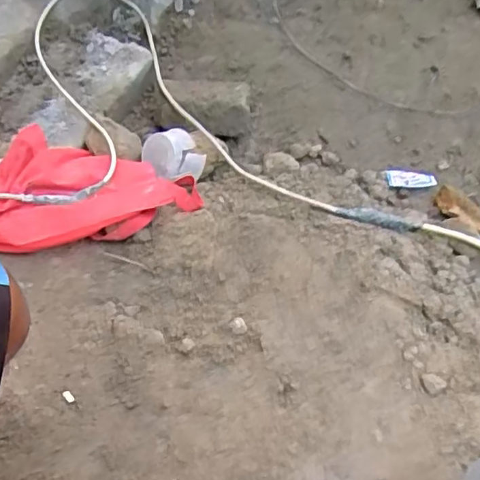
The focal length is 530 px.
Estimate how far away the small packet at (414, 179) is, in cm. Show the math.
Edges: (385, 178), (437, 181)
True span: about 10.2 cm
Span in pixels = sqrt((437 - 385)^2 + (181 - 178)^2) = 52 px
Distance = focal length * true span / span in pixels = 530 * 10.2 / 52 = 104.0 cm
